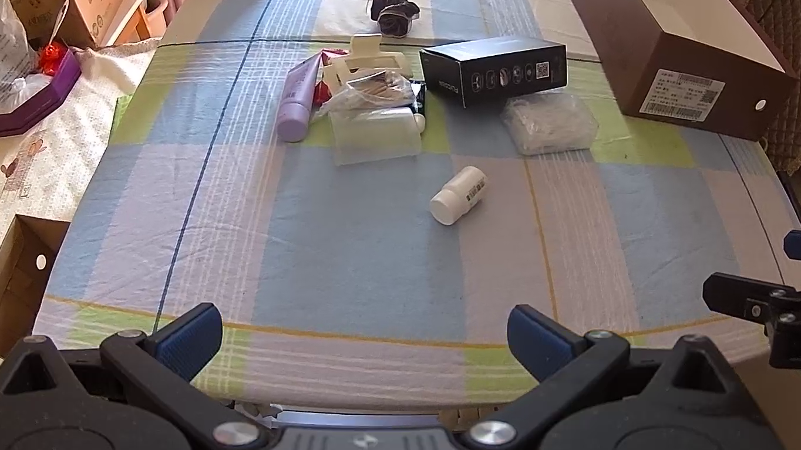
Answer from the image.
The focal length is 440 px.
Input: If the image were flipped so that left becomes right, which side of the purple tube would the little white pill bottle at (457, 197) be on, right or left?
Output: left
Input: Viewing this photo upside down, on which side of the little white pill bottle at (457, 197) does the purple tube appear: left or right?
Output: right
